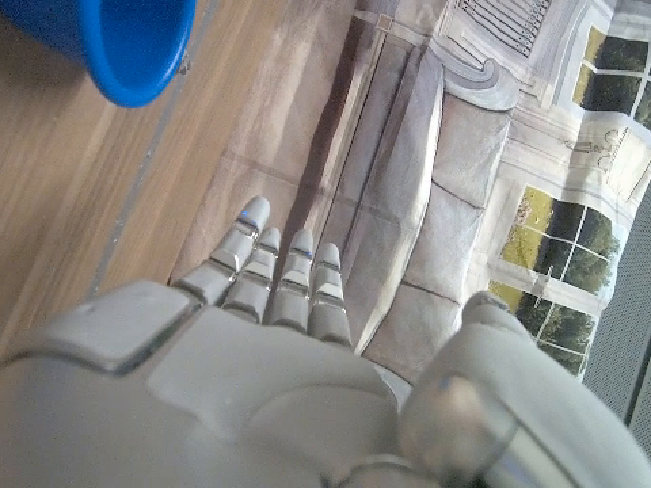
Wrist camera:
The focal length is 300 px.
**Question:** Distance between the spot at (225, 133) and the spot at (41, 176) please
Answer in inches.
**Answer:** roughly 14.7 in

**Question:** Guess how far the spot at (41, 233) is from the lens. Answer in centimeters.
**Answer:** roughly 17.1 cm

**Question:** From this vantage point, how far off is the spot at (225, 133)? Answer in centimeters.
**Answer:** roughly 50.4 cm

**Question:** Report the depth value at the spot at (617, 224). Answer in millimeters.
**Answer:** roughly 678 mm

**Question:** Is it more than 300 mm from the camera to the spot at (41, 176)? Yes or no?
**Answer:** no

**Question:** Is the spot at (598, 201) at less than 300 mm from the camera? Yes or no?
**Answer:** no

